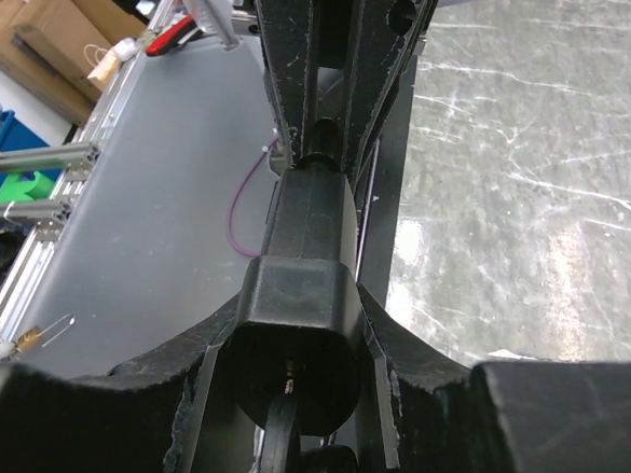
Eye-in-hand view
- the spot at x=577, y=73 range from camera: 19in
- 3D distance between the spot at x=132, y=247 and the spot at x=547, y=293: 21in
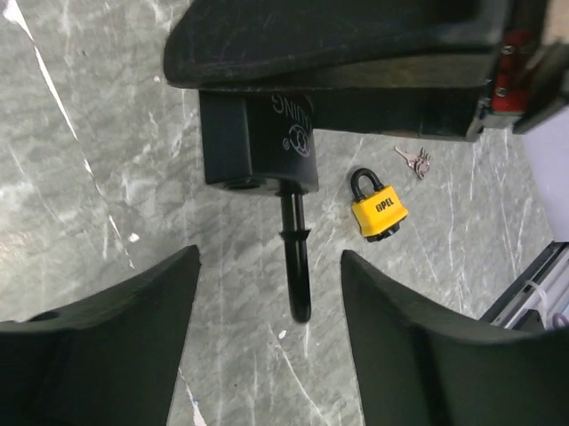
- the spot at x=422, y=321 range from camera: 3in
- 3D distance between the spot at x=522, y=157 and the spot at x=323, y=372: 19in
